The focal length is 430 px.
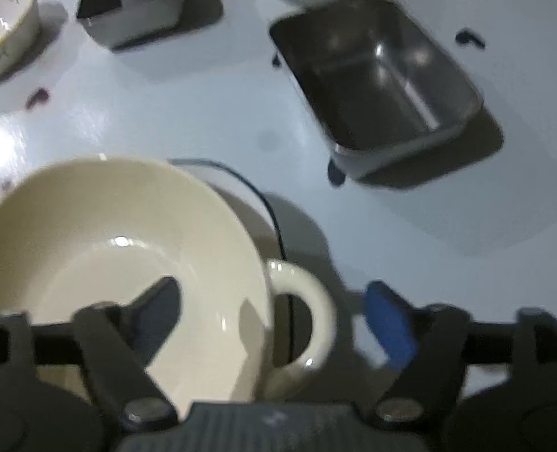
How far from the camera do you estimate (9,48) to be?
341 millimetres

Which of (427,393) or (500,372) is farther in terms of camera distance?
(500,372)

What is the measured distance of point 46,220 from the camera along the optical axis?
224mm

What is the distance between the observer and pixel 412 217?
24.9cm

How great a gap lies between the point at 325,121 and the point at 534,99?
6.73 inches

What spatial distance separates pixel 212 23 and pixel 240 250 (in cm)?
26.5

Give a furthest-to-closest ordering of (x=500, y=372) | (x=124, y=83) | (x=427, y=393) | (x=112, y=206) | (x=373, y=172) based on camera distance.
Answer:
(x=124, y=83), (x=373, y=172), (x=112, y=206), (x=500, y=372), (x=427, y=393)

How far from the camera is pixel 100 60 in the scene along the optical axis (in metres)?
0.348

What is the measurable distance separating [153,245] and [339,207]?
0.368 feet

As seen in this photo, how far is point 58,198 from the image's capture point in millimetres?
222

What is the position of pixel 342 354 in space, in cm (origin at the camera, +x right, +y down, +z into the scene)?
(3.4, 6.9, 21.8)

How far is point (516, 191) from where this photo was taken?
24.8 centimetres

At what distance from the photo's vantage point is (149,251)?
0.224 m

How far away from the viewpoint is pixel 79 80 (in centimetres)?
33.9

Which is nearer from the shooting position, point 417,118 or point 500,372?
point 500,372

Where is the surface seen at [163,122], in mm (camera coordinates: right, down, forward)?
(-86, -77, 303)

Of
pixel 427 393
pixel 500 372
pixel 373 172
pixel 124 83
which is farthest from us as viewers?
pixel 124 83

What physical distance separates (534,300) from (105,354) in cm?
23.2

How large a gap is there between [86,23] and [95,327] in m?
0.322

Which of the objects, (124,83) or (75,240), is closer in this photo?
(75,240)

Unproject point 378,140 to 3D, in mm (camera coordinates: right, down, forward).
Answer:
(66, -56, 274)

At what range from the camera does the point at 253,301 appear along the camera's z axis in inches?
6.59

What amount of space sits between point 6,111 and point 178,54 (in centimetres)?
18.1
